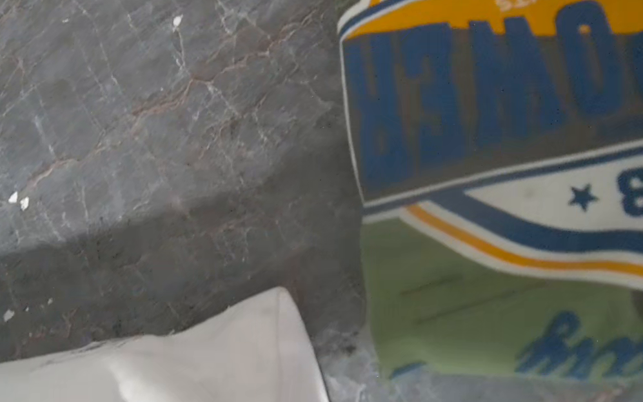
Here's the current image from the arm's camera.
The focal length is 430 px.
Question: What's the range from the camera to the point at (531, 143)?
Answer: 13.9 cm

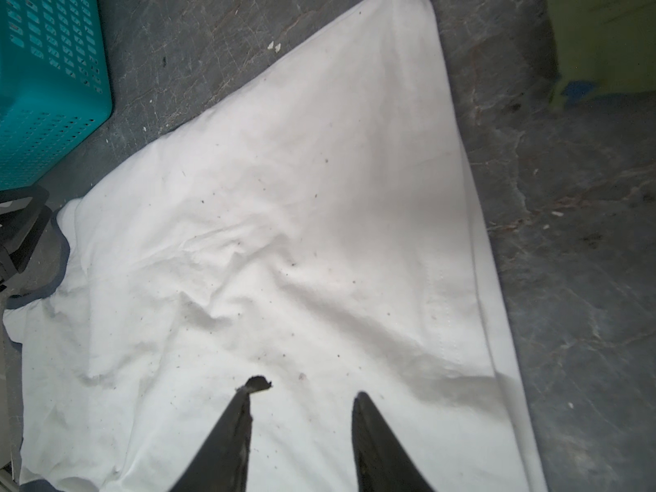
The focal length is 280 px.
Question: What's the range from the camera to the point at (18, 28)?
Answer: 20.5 cm

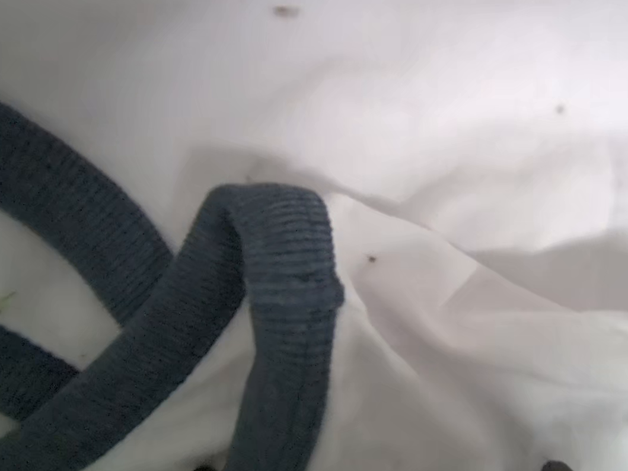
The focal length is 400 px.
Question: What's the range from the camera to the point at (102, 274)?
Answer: 10.2 cm

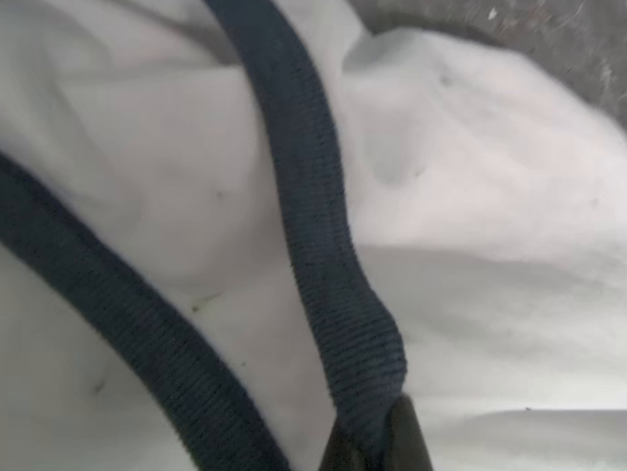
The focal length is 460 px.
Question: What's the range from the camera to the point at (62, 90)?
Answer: 12.2 cm

